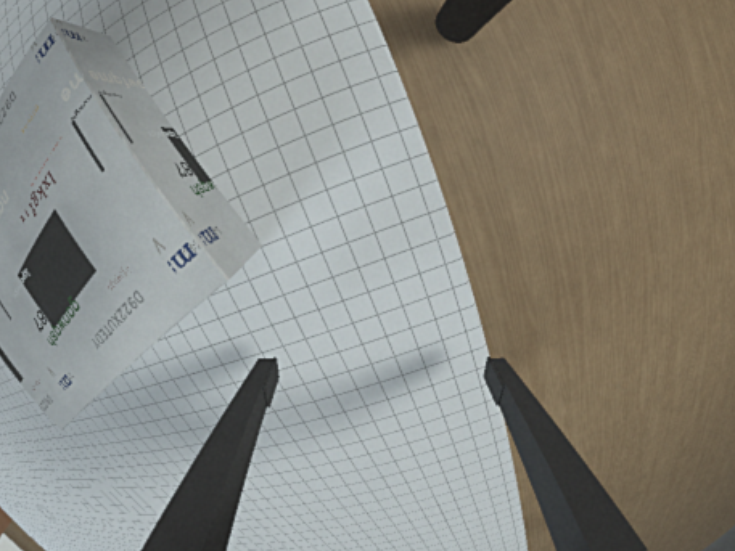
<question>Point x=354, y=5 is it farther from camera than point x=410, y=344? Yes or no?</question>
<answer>no</answer>
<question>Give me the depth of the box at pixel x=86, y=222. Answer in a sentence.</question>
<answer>That's 123 mm.</answer>
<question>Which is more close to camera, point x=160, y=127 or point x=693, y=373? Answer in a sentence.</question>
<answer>Point x=160, y=127 is closest.</answer>
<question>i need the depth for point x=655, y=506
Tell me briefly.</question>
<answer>About 1305 mm.</answer>
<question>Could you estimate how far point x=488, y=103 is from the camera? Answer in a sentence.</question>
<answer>It's about 695 mm away.</answer>
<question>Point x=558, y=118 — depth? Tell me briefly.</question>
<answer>Looks like 701 mm.</answer>
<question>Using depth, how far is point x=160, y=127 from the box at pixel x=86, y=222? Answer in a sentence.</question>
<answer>It comes to 56 mm.</answer>
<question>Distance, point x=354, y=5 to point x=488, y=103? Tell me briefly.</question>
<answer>Straight line: 659 mm.</answer>
